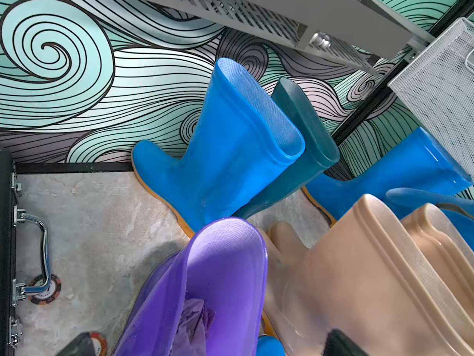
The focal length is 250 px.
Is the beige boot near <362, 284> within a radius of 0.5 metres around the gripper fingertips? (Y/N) Y.
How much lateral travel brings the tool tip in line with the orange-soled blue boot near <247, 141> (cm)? Right by 4.6 centimetres.
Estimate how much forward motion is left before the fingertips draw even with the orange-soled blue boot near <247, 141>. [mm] 239 millimetres.
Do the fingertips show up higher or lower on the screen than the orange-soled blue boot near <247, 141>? Lower.
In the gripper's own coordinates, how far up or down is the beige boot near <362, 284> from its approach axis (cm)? Down by 12.3 centimetres.
